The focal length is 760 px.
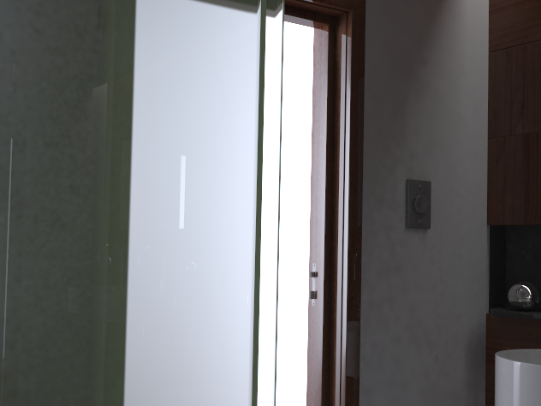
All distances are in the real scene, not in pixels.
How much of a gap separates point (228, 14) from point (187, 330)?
0.53 m

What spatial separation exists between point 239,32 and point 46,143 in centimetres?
40

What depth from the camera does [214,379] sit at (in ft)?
4.09

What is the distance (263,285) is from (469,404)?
1681 mm

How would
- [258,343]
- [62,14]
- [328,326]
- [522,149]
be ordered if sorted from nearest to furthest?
[62,14]
[258,343]
[328,326]
[522,149]

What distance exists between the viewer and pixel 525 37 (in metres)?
2.71

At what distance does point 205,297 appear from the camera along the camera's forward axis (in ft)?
4.07

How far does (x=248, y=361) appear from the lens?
4.22 feet

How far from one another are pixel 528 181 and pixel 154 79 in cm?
182

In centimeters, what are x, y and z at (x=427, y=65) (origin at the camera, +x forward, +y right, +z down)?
(265, 54, -47)

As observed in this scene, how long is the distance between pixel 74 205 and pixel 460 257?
1878 mm

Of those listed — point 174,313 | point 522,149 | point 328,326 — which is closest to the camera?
point 174,313

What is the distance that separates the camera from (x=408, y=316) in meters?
2.56

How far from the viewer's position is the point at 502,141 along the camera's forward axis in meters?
2.76

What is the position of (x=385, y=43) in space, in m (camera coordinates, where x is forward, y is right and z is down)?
(2.54, 0.38, -0.53)

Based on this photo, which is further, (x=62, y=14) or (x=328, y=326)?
(x=328, y=326)

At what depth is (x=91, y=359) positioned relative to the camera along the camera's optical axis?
1122 millimetres

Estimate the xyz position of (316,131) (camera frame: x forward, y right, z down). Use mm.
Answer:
(2520, 150, -236)

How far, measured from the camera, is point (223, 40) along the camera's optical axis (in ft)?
4.20

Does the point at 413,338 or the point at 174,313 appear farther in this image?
the point at 413,338

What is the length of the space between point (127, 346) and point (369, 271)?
141cm

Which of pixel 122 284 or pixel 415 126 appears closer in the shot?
pixel 122 284

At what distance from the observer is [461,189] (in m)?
2.73
